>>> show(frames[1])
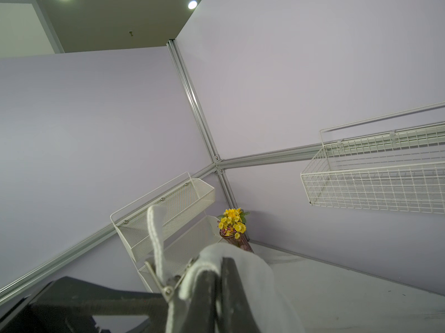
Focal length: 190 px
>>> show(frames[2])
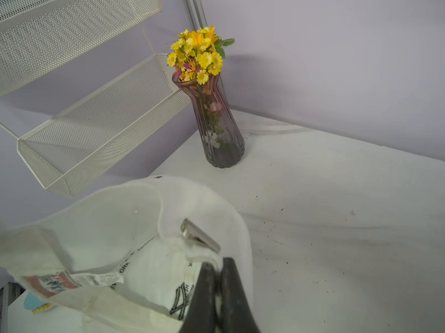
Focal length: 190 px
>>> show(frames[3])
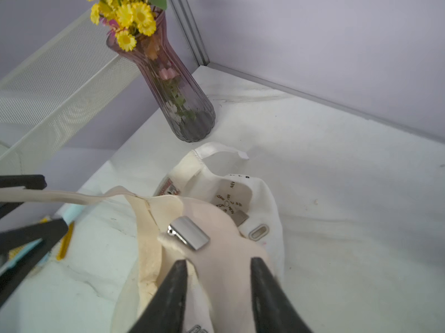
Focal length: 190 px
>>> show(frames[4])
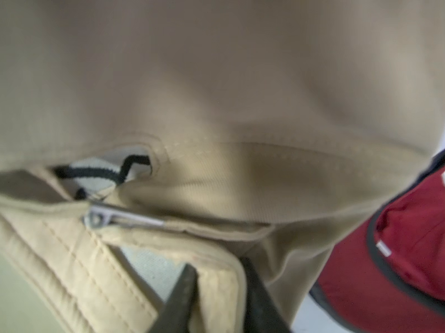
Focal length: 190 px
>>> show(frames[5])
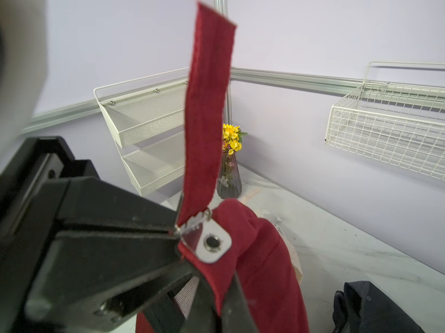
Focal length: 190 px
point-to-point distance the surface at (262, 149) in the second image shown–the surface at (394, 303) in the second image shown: 32 centimeters.
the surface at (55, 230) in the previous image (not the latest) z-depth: 8 centimeters.
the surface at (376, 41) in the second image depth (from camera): 30 centimeters.
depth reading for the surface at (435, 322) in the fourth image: 22 centimeters.
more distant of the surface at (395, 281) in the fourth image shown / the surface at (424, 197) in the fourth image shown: The surface at (424, 197) in the fourth image shown.
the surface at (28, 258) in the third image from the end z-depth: 14 centimeters.
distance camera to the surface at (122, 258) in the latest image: 7 centimeters.
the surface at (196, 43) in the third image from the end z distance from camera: 53 centimeters.
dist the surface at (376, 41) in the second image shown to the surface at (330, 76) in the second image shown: 9 centimeters.
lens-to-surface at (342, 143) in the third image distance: 30 centimeters.
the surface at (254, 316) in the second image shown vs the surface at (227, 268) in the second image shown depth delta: 19 centimeters.
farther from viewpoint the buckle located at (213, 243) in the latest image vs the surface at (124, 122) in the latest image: The surface at (124, 122) in the latest image.
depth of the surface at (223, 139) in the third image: 39 centimeters.
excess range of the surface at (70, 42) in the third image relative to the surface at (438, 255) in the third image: 13 centimeters.
